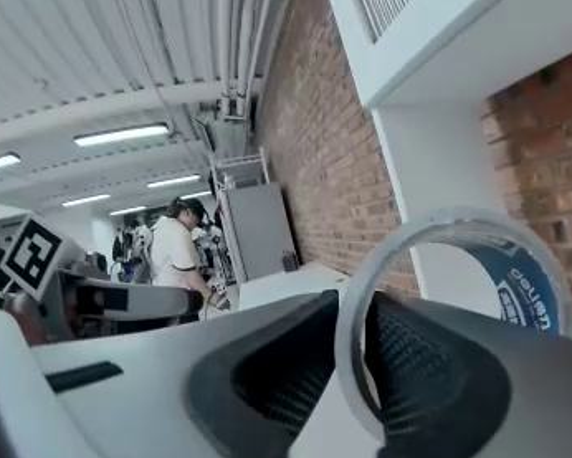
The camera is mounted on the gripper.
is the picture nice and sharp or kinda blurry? it's fairly soft and blurry, especially toward the background.
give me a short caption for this gripper holding a roll of tape
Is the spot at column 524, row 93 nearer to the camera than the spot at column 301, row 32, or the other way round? The spot at column 524, row 93
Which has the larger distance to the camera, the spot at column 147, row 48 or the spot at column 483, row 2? The spot at column 147, row 48
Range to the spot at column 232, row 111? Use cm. 317.9 centimetres
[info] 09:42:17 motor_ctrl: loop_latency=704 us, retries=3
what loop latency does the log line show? the loop latency is 704 us.
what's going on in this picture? a gripper with dark textured fingers is holding a roll of tape in a room with a brick wall, while a person in a light shirt stands in the background.
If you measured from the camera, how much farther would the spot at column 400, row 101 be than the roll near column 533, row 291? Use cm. 21.0 centimetres
